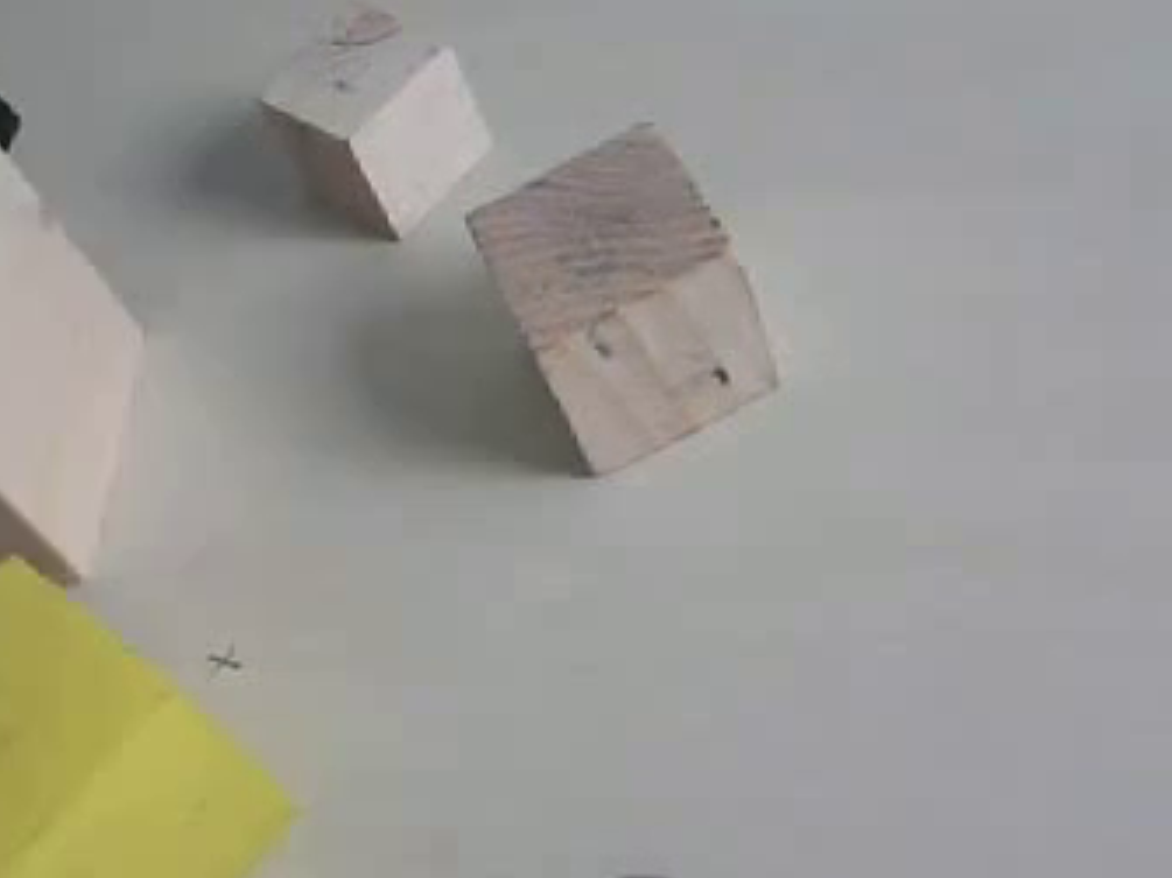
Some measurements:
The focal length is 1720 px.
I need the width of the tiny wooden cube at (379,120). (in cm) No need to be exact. I'd put it at 5 cm.
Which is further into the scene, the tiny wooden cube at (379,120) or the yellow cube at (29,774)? Probably the tiny wooden cube.
